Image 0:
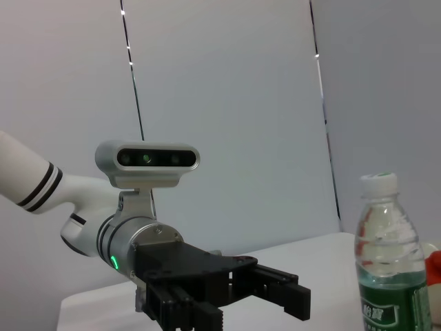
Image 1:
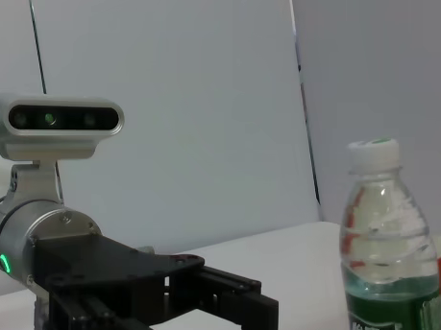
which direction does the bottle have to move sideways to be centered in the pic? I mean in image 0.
left
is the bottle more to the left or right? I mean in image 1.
right
